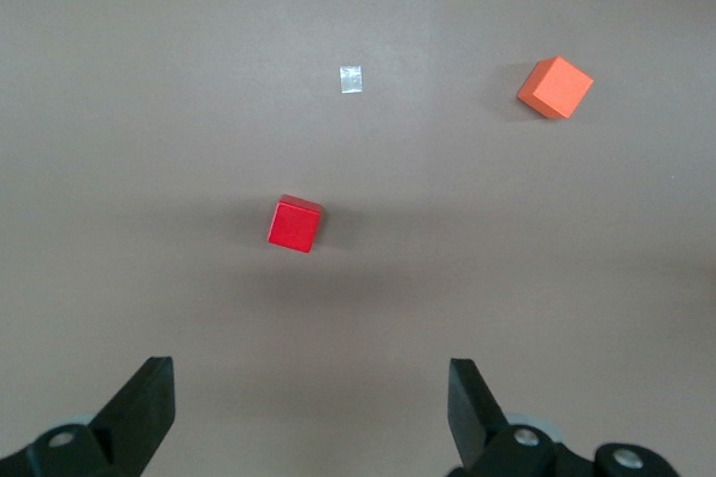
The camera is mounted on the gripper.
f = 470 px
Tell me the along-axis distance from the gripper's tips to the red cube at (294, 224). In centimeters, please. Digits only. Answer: 35.3
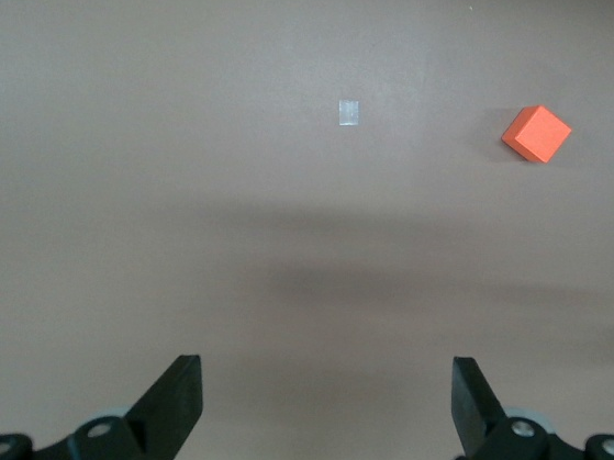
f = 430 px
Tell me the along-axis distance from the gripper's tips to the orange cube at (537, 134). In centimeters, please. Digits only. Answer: 34.3
